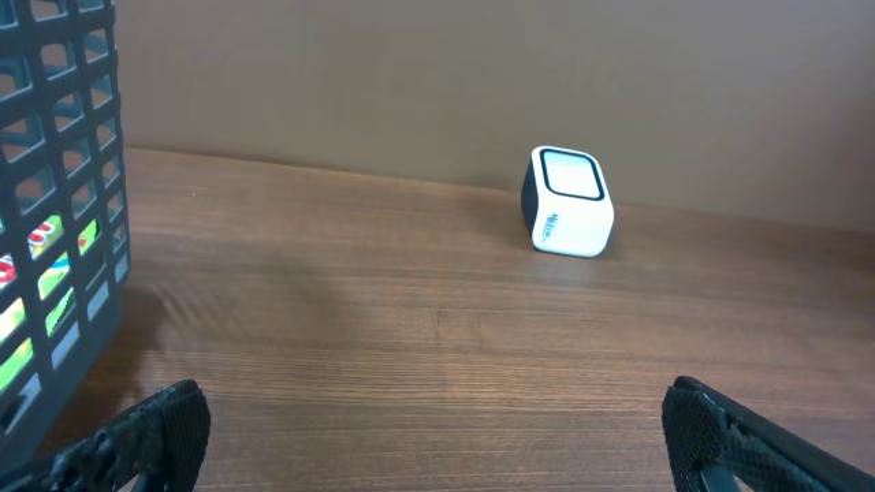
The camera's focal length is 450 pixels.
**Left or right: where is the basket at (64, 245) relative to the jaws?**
left

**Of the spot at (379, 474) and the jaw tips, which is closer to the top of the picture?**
the jaw tips

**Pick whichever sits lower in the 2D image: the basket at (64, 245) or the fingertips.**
the fingertips

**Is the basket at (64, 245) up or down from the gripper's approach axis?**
down

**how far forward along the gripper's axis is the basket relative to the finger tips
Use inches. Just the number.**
5.3

